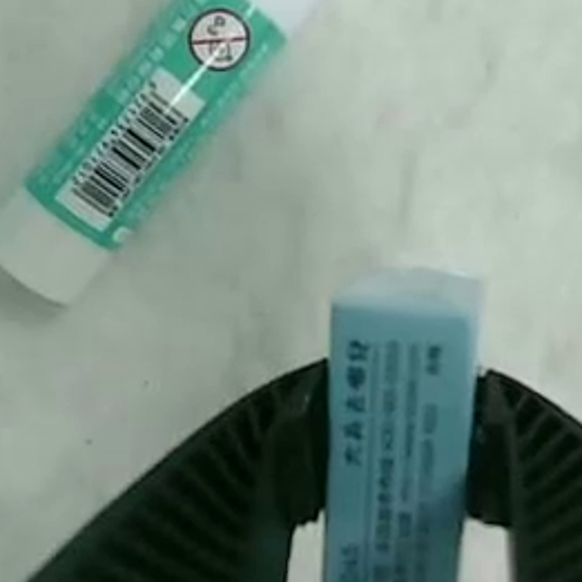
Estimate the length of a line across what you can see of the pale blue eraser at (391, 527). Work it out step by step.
Physical size ~ 1.7 cm
Opposite edges: (326, 524), (460, 531)
Size in the image = sqrt((460 - 326)**2 + (531 - 524)**2) = 134 px
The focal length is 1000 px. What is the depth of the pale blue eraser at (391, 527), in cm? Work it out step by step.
Depth = focal length * physical size / size in the image = 1000 * 1.7 / 134 = 12.7 cm
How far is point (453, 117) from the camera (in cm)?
18.2
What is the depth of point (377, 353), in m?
0.124
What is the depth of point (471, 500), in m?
0.129
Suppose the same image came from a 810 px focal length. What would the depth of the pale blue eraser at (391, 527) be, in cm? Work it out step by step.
Depth = focal length * physical size / size in the image = 810 * 1.7 / 134 = 10.3 cm
